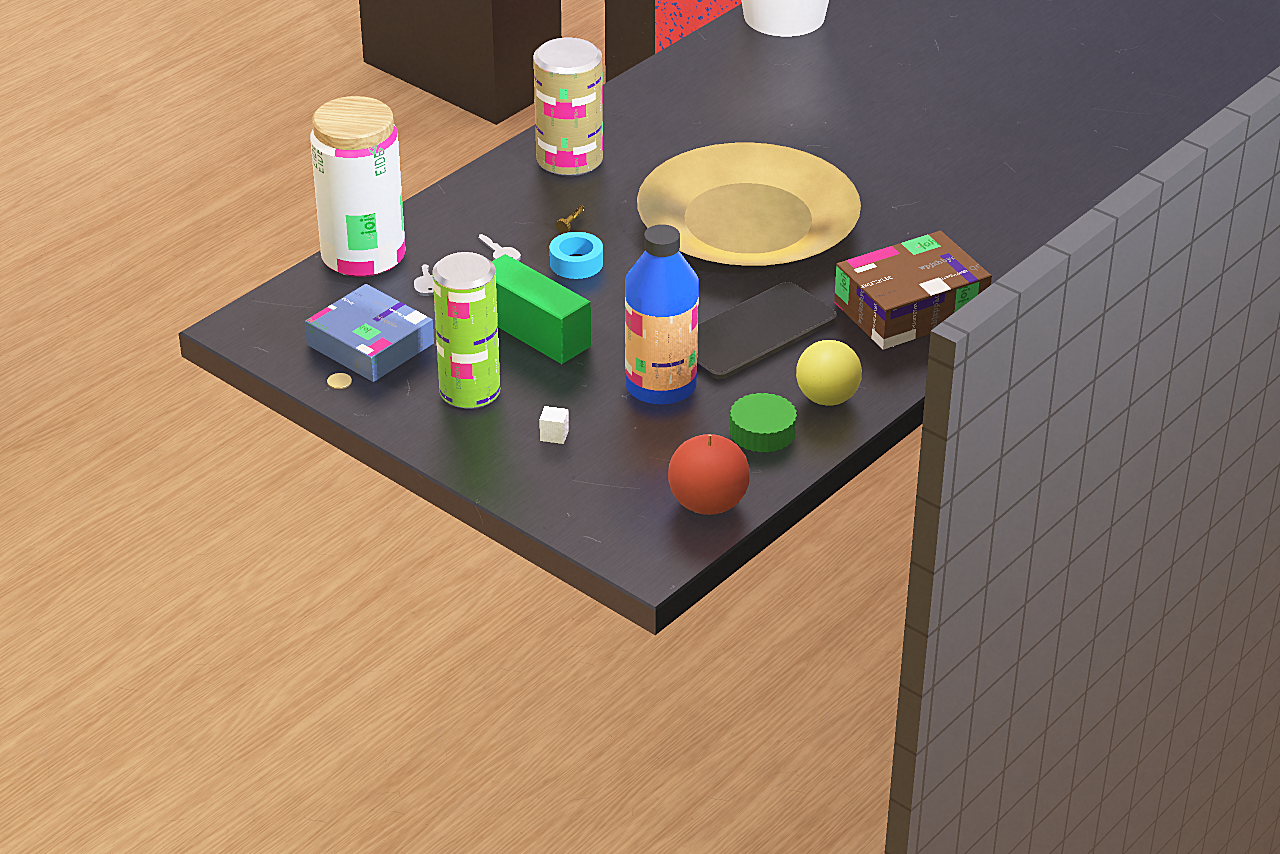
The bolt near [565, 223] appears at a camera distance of 2.43 meters.
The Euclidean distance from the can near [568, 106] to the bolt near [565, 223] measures 0.12 meters.
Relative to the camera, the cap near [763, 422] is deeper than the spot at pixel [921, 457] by 0.46 meters.
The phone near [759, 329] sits 2.31 meters from the camera.
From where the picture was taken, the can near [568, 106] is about 2.47 meters away.
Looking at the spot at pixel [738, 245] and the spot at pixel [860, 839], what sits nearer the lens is the spot at pixel [738, 245].
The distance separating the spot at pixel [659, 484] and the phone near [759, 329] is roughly 0.23 meters.
